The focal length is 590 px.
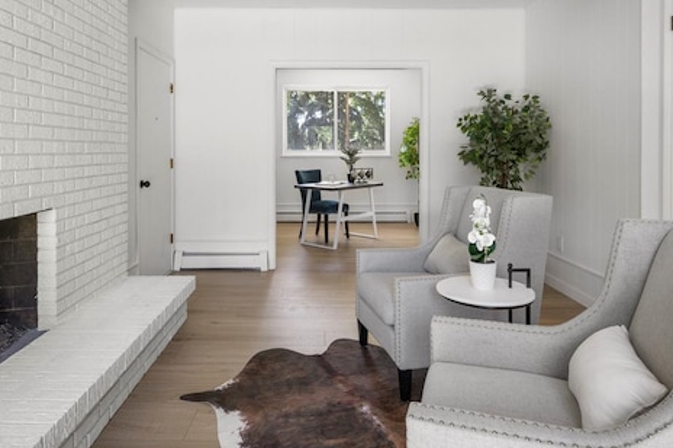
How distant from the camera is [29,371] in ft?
7.11

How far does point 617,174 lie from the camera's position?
401 cm

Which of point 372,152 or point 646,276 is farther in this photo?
point 372,152

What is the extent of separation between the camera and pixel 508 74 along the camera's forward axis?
585 cm

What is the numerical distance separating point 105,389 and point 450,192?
7.20ft

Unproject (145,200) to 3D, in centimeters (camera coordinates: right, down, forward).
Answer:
(-157, -19, 493)

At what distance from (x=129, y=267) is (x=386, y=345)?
257 centimetres

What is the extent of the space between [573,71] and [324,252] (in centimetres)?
340

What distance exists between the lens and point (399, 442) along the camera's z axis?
7.16ft

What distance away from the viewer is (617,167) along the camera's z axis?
401 centimetres

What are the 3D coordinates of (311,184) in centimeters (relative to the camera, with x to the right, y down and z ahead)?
(-32, -50, 761)

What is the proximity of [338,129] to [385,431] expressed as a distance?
8088 millimetres

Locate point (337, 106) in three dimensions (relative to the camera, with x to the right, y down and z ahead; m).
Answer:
(0.02, -1.97, 9.99)

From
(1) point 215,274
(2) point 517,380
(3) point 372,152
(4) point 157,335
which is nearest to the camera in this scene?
(2) point 517,380

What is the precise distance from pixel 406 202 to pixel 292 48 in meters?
4.72

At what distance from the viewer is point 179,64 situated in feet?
19.0

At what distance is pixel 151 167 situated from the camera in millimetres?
5058

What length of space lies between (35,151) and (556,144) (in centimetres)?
411

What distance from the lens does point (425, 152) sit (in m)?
5.92

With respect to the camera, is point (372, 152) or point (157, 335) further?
point (372, 152)

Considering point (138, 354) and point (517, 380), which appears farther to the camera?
point (138, 354)

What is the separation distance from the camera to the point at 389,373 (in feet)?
9.59

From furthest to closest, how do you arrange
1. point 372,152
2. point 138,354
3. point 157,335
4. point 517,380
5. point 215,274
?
point 372,152
point 215,274
point 157,335
point 138,354
point 517,380
